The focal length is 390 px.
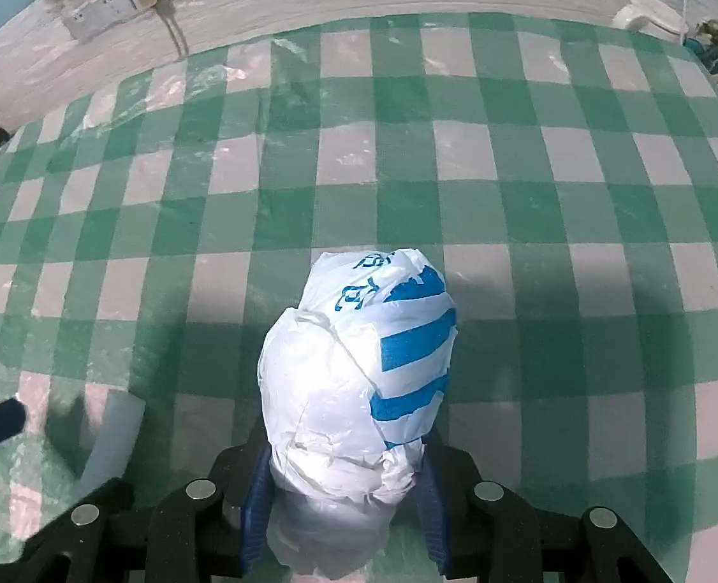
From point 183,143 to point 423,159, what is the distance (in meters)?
0.139

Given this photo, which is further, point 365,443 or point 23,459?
point 23,459

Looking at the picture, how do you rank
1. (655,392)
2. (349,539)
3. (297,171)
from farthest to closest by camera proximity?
1. (297,171)
2. (655,392)
3. (349,539)

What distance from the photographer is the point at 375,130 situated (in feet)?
0.634

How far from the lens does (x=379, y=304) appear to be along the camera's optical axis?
3.37 inches

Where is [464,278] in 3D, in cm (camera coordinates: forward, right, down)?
(16.6, 4.6, -0.6)

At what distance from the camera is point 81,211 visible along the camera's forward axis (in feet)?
0.665

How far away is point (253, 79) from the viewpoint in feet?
0.680

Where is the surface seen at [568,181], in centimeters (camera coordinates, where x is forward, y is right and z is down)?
(17.3, 10.6, -5.7)

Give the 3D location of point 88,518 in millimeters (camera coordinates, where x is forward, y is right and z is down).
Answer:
(56, -55, 45)

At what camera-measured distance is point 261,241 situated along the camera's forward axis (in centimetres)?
18.4

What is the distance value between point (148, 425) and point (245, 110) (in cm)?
17.8

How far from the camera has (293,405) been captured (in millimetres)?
85

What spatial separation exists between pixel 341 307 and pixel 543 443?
0.357 ft

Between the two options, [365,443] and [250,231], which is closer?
[365,443]

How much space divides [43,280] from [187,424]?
144 mm

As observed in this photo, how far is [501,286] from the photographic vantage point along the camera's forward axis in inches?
6.42

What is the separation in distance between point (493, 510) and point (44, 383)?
0.230m

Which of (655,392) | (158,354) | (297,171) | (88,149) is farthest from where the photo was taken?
(88,149)

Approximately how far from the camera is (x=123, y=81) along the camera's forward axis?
0.218 metres

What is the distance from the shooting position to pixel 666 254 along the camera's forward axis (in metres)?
0.151

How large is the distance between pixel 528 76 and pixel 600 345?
0.156 m

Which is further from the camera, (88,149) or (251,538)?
(88,149)
